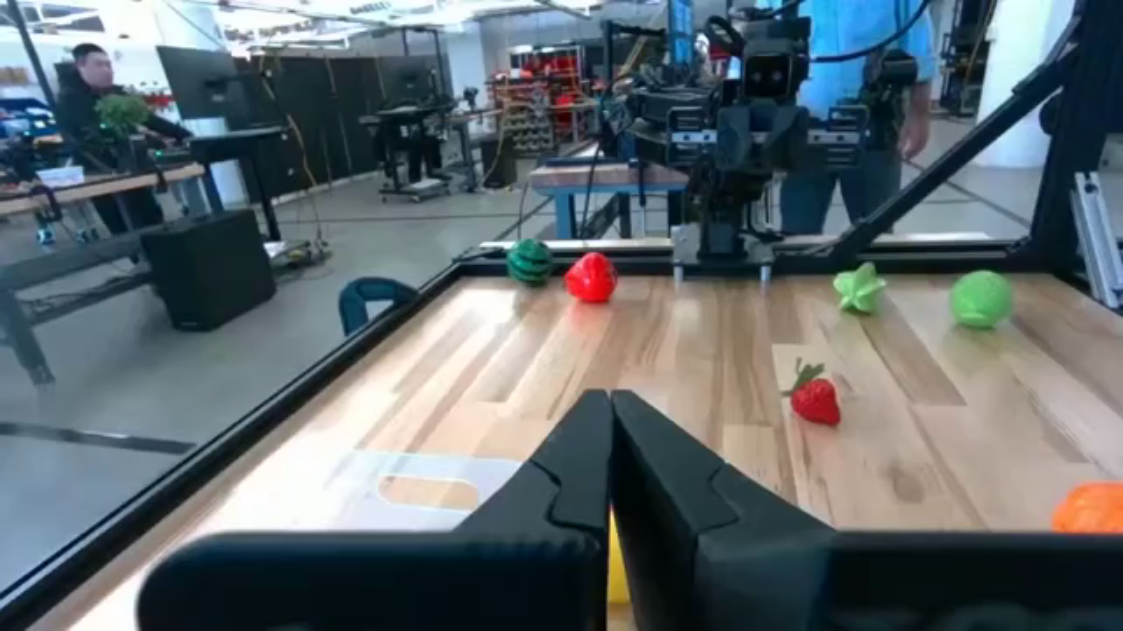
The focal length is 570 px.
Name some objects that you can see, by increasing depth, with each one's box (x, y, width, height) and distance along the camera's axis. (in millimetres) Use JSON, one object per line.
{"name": "red strawberry", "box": [783, 359, 57, 67], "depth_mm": 411}
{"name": "green round fruit", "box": [951, 270, 61, 58], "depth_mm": 519}
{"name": "green round fruit", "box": [507, 238, 46, 48], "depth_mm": 756}
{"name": "green potted plant", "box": [95, 95, 54, 77], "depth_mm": 3063}
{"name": "black box", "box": [142, 212, 133, 119], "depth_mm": 3084}
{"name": "black box", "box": [481, 135, 37, 53], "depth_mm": 5245}

